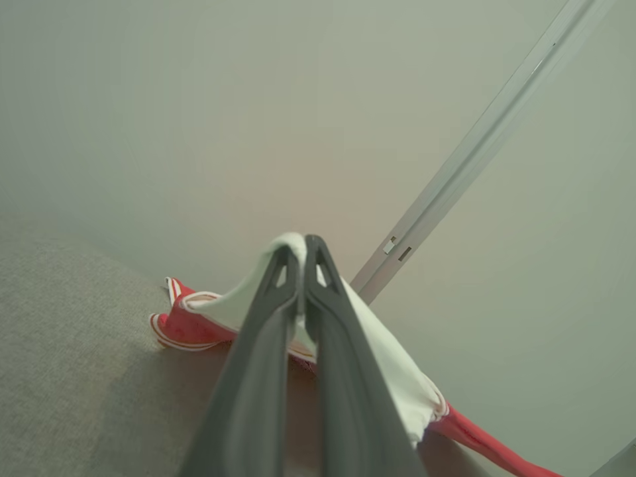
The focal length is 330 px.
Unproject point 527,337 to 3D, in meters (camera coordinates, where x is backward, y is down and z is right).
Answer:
(-0.792, 0.232, 0.489)

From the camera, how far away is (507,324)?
0.769 metres

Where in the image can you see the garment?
(389, 377)

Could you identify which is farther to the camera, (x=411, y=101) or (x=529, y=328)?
(x=529, y=328)

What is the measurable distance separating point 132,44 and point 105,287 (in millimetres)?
400

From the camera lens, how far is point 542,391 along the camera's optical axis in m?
0.862

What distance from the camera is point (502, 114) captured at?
1.950ft

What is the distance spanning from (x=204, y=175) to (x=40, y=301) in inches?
14.44

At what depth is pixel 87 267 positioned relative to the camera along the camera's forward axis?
0.270 meters

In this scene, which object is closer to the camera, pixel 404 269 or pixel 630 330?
pixel 404 269

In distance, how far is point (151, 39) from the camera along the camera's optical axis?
453 mm

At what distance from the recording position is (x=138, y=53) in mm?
458

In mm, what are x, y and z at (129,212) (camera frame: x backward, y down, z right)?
(-542, -45, -334)

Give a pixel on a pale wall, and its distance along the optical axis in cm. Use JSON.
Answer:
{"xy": [165, 99], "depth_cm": 48.8}

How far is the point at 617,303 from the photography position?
0.803 meters

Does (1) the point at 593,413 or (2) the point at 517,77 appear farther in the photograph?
(1) the point at 593,413

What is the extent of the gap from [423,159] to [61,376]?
58.7 centimetres

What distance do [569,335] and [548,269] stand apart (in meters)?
0.207

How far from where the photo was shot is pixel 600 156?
2.169 ft
